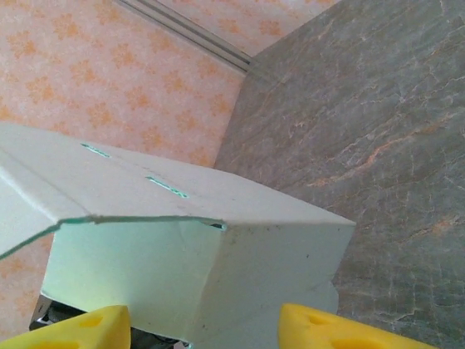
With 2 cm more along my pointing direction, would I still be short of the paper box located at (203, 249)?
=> No.
